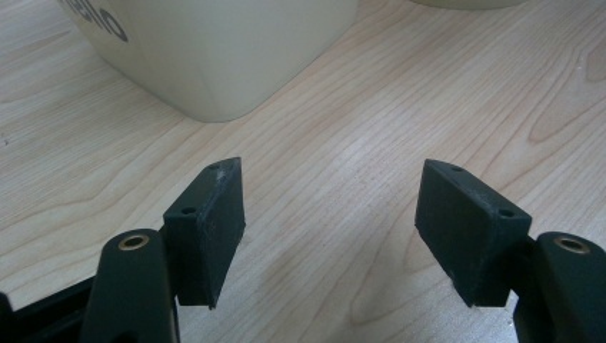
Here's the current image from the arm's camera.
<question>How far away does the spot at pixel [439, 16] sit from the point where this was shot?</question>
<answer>~203 mm</answer>
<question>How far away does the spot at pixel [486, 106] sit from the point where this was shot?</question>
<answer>~157 mm</answer>
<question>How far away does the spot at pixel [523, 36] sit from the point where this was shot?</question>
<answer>~185 mm</answer>
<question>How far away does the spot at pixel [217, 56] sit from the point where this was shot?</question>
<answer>~134 mm</answer>
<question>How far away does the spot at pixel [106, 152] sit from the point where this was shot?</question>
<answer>~162 mm</answer>
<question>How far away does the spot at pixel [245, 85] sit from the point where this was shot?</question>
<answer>~153 mm</answer>
